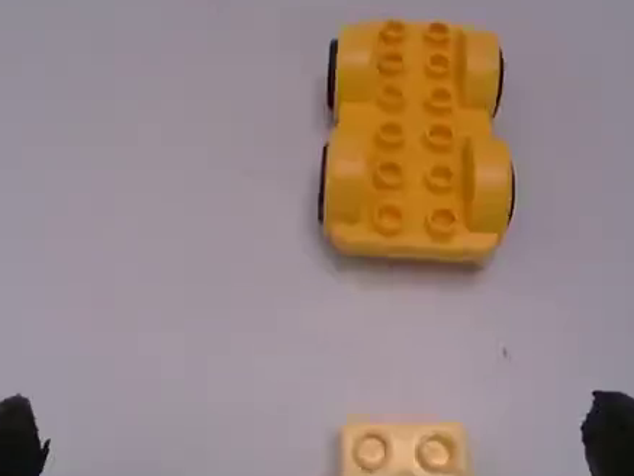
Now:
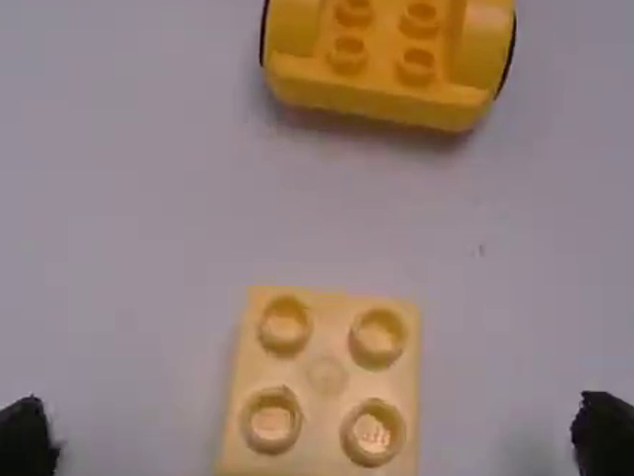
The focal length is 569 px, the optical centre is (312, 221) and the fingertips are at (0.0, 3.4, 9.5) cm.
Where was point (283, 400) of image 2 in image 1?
out of view
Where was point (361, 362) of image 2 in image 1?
[428, 472]
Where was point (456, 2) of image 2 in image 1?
[466, 161]
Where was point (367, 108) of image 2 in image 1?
[408, 254]
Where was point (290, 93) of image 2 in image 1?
[347, 247]
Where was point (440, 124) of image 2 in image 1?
[464, 259]
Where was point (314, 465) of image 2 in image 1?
out of view
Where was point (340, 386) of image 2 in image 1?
out of view
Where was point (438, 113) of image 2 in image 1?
[462, 255]
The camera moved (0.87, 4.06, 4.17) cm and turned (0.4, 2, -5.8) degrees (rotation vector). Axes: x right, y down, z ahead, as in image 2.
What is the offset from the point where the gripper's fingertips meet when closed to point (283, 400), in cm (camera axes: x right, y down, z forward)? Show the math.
Match in image 1: out of view, so can't triangulate
Depth by eye ≈ 9.0 cm
Right of the camera = (x - centre x) · depth / focal length = (283 - 312) · 9.0 / 569 = -0.5 cm
Down from the camera = (y - centre y) · depth / focal length = (400 - 221) · 9.0 / 569 = 2.8 cm
From the fingertips = (right, down, depth) - fingertips = (-0.5, 2.8, 9.0) - (0.0, 3.4, 9.5) = (-0.5, -0.6, -0.5) cm
Is that point where the fingertips would close? yes
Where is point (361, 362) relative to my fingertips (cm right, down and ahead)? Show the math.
Match in image 1: (428, 472)
Lens distortion: small
With the camera's turn undone = (428, 472) rotated by (-0.4, -2, 5.8) degrees = (382, 485)
Shift in y = 485 - 362 = 123 px
Pixels from centre = 485 - 221 = 264 px
Depth = (focal length · move down - pixels from centre · move ahead) / shift = (569 · 4.06 - 264 · 4.17) / 123 = (2310.14 - 1100.88) / 123 = 1209.26 / 123 = 9.8 cm
Right of the camera = (x - centre x) · depth / focal length = (361 - 312) · 9.8 / 569 = 0.8 cm
Down from the camera = (y - centre y) · depth / focal length = (362 - 221) · 9.8 / 569 = 2.4 cm
From the fingertips = (right, down, depth) - fingertips = (0.8, 2.4, 9.8) - (0.0, 3.4, 9.5) = (0.8, -1.0, 0.3) cm
Is that point where the fingertips would close? maybe
